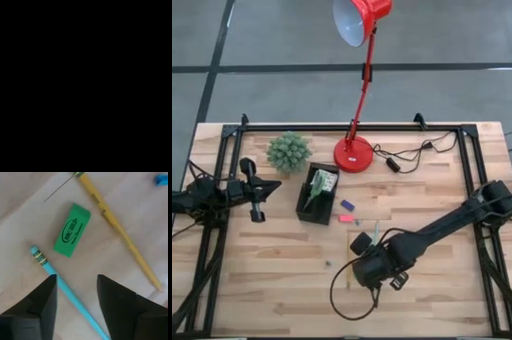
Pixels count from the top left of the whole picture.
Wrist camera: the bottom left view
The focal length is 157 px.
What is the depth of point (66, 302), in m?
0.171
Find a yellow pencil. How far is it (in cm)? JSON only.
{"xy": [117, 226], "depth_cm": 16.4}
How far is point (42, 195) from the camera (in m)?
0.143
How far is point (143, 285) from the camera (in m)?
0.190
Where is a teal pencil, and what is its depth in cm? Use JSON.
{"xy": [66, 291], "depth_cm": 16.5}
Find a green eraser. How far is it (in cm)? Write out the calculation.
Position in the image: (71, 236)
Edge pixels: (62, 253), (82, 207)
Size in pixels = √((82 − 62)² + (253 − 207)²) = 50 px
Actual size ≈ 4.9 cm
Distance = focal length × actual size / size in pixels = 157 × 4.9 / 50 = 15.4 cm
